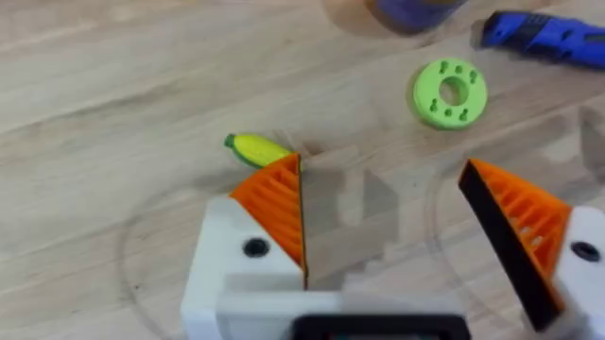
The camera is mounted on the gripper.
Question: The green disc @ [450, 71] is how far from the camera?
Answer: 43.9 cm.

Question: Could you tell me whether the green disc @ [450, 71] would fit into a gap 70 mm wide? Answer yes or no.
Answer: No.

